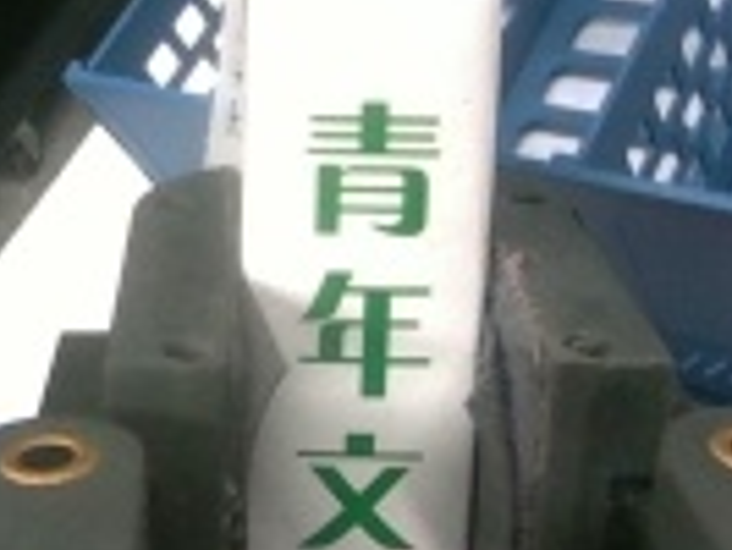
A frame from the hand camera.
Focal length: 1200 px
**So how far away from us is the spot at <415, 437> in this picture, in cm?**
9.4

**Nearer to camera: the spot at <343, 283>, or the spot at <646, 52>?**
spot at <343, 283>

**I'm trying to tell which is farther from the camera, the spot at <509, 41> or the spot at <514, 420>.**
spot at <509, 41>

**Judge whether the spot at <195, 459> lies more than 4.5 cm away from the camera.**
Yes

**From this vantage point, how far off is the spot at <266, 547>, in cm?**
9.5

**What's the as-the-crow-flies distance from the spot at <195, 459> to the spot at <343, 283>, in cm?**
2.0

